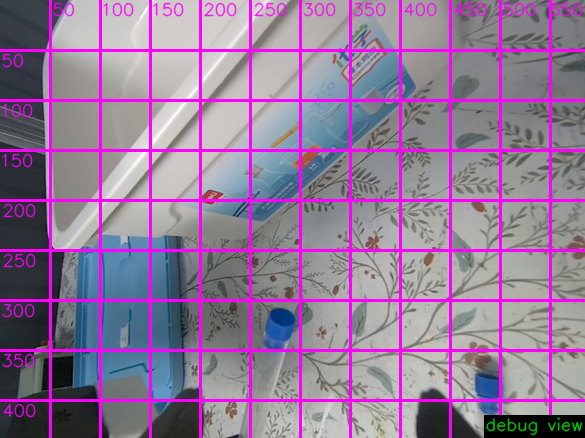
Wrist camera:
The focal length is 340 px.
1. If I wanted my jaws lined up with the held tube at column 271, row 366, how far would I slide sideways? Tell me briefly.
For the held tube at column 271, row 366: 2 cm to the left.
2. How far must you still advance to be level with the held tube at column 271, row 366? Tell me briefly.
I'd say 7 cm.
